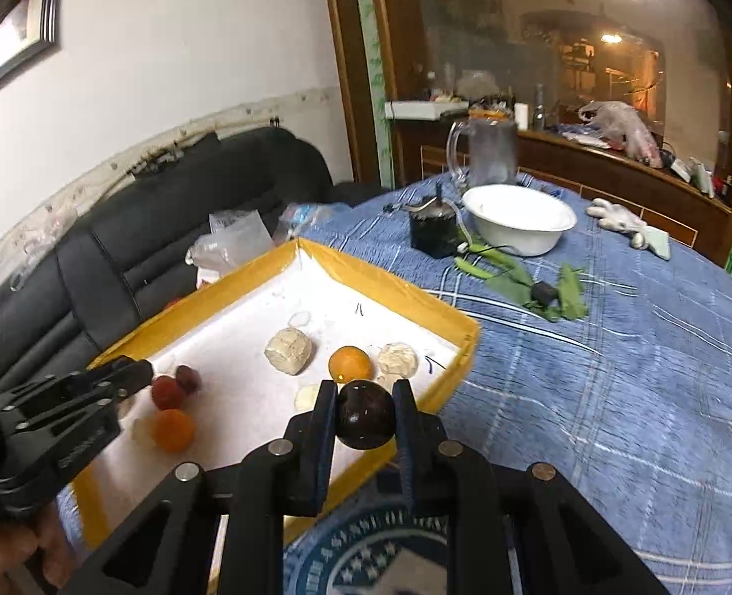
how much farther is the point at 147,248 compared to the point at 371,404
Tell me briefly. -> 66.8 cm more distance.
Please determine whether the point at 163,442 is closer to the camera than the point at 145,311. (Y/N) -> Y
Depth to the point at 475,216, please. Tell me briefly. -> 34.4 cm, roughly.
